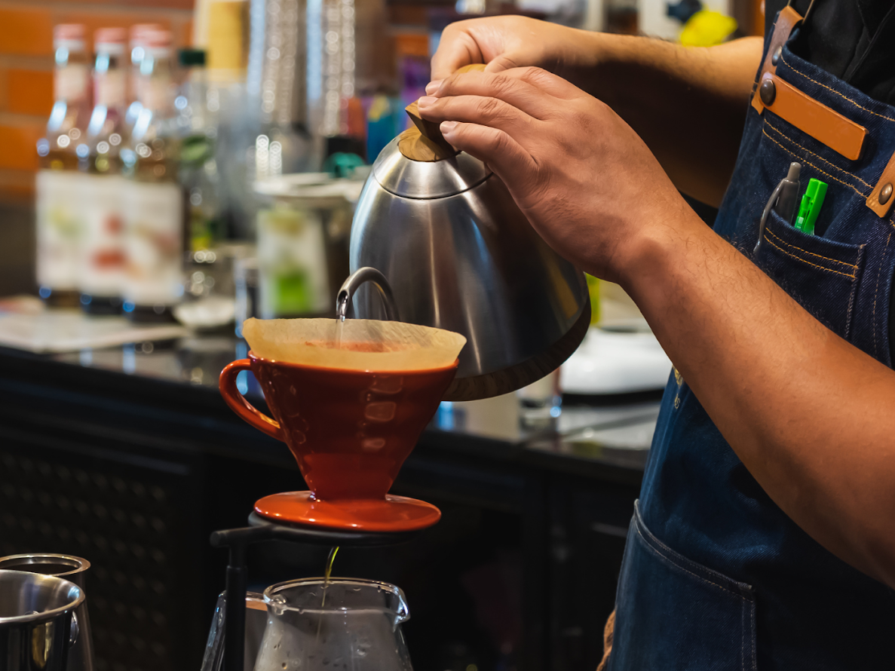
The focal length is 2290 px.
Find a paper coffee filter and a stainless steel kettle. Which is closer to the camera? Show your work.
Paper coffee filter: at (353, 344), depth ≈ 126.0 cm
Stainless steel kettle: at (464, 267), depth ≈ 142.7 cm
Compare the depths: 126.0 < 142.7
Answer: paper coffee filter
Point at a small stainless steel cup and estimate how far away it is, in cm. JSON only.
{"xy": [81, 648], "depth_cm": 140.4}
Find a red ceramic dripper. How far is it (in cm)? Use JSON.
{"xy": [344, 438], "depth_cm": 124.5}
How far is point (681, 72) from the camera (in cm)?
165.3
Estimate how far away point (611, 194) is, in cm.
133.8
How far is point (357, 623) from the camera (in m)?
1.232
